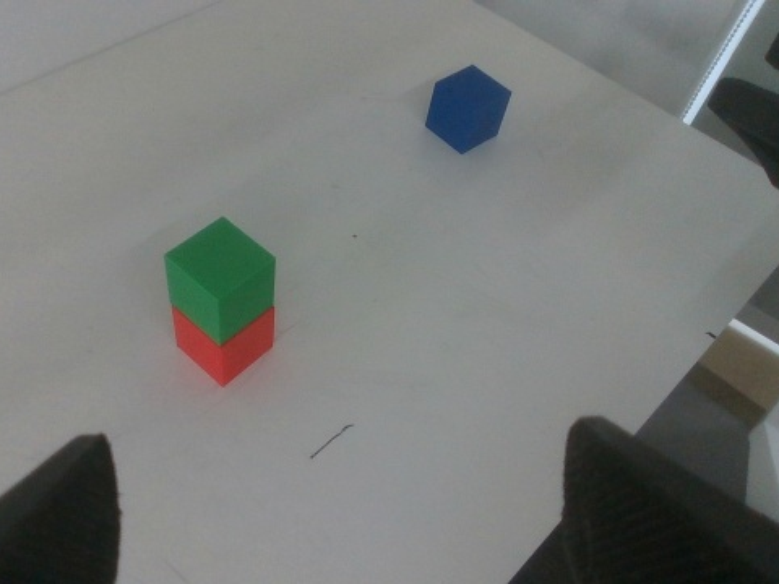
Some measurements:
**A gripper sweeps horizontally across the image from the right edge to the left edge. Which does it pass first, the blue cube at (469, 96) or the small matte green cube at (219, 268)?
(A) the small matte green cube
(B) the blue cube**
(B)

**Approaching the small matte green cube at (219, 268) to sweep it over to the blue cube at (469, 96): come at it from the right or left, in camera terms?
(A) right
(B) left**
(B)

**Printing this photo line by line beginning at the top, would the small matte green cube at (219, 268) start printing earlier than the blue cube at (469, 96)?
(A) yes
(B) no**
(B)

